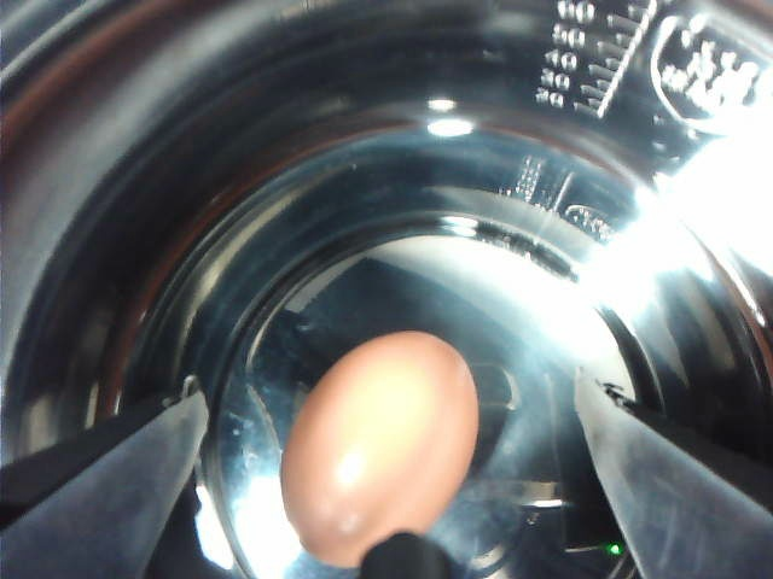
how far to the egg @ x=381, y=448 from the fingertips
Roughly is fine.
2 centimeters
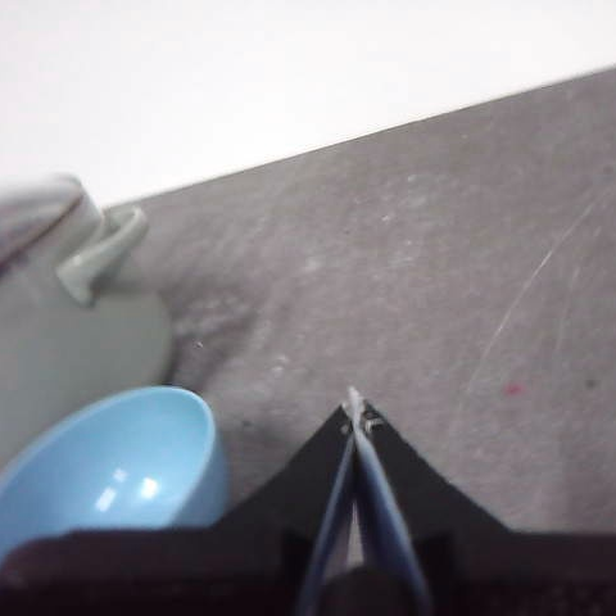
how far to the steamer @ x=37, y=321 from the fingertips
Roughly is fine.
24 centimeters
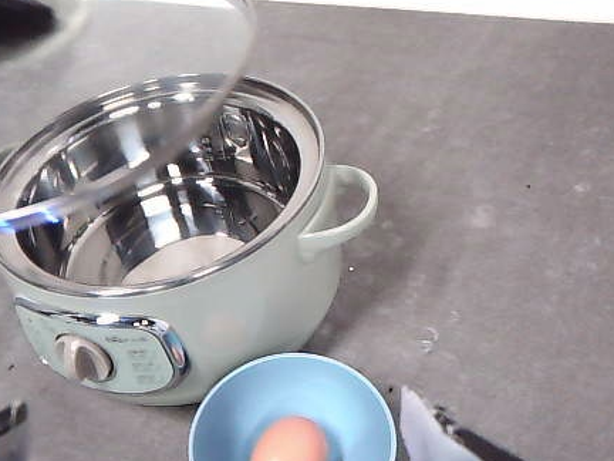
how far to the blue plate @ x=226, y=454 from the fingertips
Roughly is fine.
28 centimeters
